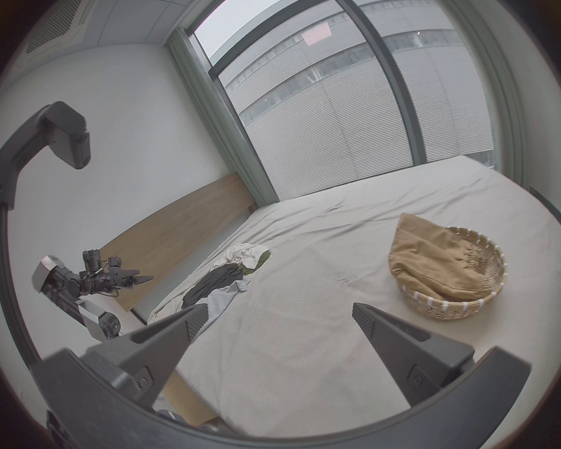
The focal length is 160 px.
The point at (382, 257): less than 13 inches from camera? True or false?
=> false
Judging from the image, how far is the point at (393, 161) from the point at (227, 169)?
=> 63.2 inches
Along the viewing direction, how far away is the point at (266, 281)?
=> 23.5 inches
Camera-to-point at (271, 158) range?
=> 60.2 inches
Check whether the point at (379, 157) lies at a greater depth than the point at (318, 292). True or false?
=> true
